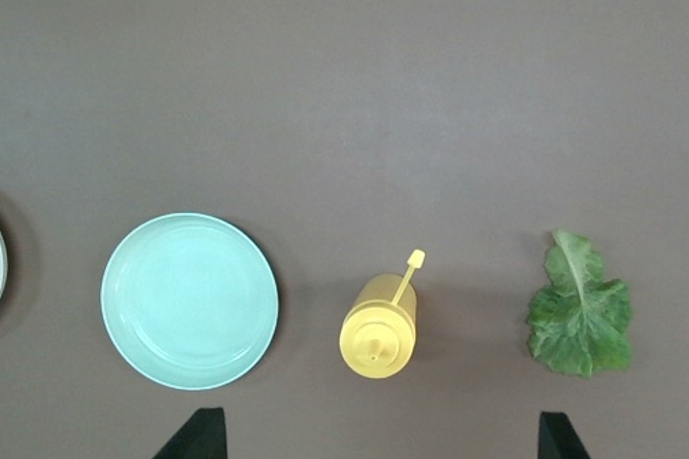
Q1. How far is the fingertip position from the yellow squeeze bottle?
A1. 10.5 in.

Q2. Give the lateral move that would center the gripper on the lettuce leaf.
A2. Right: 7.2 in.

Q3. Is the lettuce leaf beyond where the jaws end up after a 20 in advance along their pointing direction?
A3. Nope.

